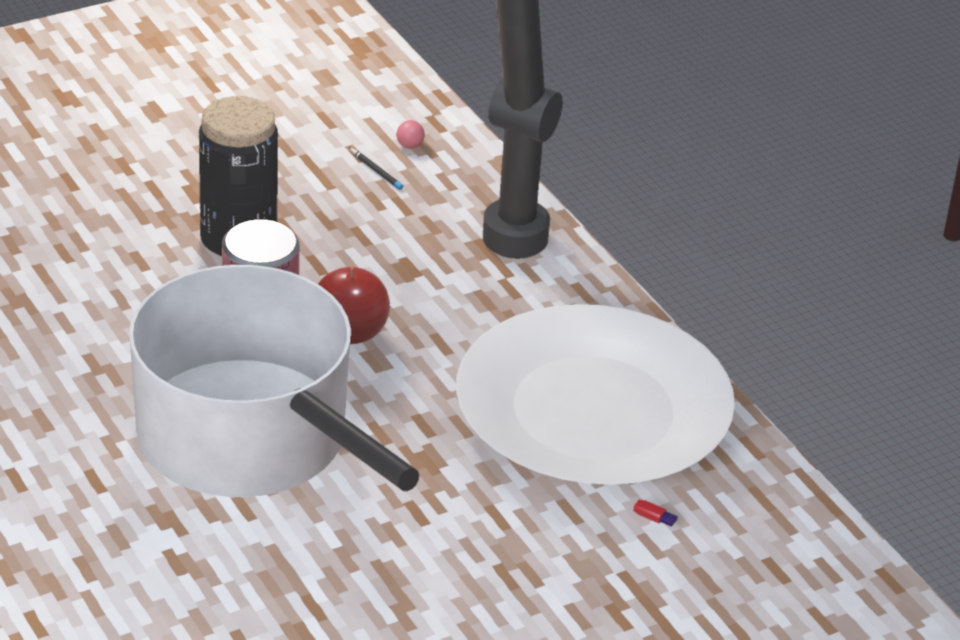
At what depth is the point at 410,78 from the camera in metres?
2.917

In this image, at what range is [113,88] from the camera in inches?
112.95

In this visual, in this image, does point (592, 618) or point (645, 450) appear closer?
point (592, 618)

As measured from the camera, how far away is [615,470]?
7.878 ft

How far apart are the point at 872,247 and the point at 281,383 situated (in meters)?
1.732

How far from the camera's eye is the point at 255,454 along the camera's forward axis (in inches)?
91.76

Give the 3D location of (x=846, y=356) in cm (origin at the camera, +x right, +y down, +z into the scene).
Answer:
(53.5, 5.3, 379.9)

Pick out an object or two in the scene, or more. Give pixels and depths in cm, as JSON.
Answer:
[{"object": "ball", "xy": [410, 134], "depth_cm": 278.8}, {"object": "plug", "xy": [654, 512], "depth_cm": 236.2}]

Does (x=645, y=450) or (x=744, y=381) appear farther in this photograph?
(x=744, y=381)

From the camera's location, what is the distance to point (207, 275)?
243.8 centimetres

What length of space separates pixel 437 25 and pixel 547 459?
2.136 meters

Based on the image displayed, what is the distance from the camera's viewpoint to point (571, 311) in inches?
101.04

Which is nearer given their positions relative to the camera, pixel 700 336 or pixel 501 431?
pixel 501 431

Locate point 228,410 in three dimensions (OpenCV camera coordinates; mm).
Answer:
(-221, 80, 2294)

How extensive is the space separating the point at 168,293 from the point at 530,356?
361 mm

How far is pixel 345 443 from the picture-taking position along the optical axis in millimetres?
2243

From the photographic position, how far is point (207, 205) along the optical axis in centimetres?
260.5

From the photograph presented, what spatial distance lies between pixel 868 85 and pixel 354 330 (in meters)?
2.062
